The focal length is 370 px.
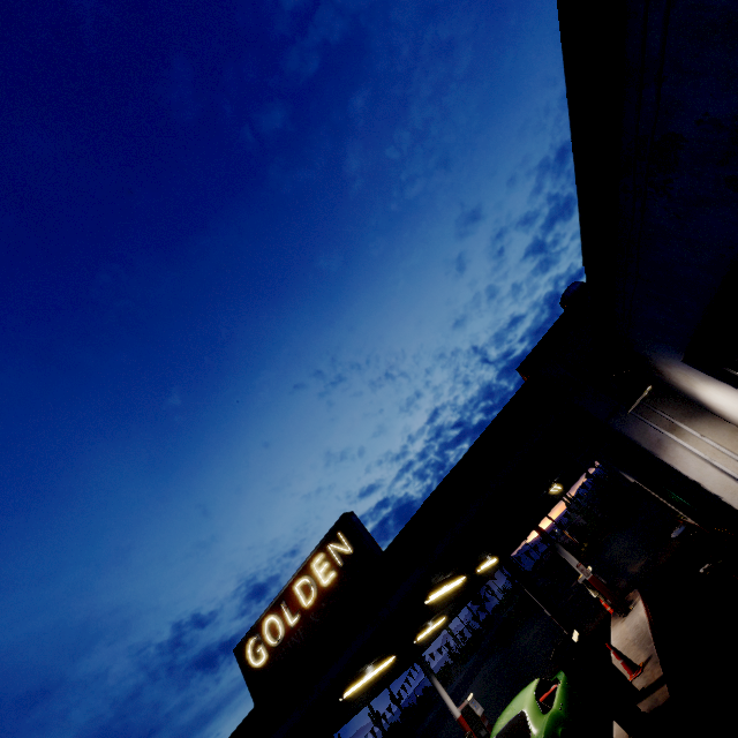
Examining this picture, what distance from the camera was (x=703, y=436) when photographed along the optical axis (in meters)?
4.96

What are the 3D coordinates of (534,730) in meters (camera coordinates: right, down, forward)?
(3.33, 7.27, 7.42)

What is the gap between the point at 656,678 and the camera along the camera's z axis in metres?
7.47

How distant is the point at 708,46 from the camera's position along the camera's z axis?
5.04ft

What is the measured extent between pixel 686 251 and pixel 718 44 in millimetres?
1533

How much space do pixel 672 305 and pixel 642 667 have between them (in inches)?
374

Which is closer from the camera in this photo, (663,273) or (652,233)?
(652,233)

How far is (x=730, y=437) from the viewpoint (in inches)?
193

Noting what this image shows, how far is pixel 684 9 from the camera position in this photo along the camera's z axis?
149 cm

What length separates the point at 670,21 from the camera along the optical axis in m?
1.55

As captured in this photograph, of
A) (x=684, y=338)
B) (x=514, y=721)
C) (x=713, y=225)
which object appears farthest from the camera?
(x=514, y=721)

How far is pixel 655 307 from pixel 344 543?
874 cm

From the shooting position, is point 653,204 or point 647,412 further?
point 647,412

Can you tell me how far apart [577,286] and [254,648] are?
12.3m

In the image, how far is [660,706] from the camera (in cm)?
660

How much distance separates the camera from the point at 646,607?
39.2 ft

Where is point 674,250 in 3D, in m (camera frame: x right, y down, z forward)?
(2.27, -0.88, 2.75)

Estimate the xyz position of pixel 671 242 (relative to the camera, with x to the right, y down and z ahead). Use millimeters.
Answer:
(2209, -922, 2693)

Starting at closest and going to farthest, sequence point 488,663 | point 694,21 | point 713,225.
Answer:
point 694,21
point 713,225
point 488,663

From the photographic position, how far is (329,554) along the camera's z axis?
32.4 ft

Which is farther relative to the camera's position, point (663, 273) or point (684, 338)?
point (684, 338)

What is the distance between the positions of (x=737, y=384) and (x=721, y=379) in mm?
135

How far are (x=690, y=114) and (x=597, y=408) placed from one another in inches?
190
